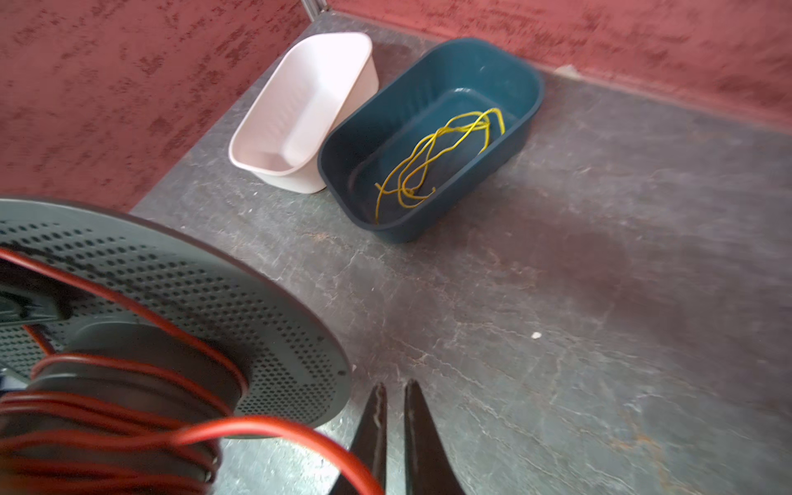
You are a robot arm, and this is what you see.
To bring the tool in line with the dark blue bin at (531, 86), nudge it right.
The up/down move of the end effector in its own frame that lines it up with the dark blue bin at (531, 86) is 9.1 centimetres up.
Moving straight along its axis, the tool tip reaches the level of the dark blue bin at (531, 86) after 26.6 centimetres.
